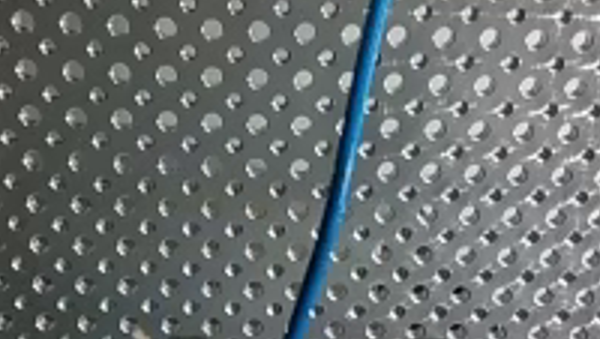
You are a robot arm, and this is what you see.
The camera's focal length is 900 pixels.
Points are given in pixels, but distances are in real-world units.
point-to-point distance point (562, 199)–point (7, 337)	272 mm
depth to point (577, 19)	400 mm
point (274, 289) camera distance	428 mm
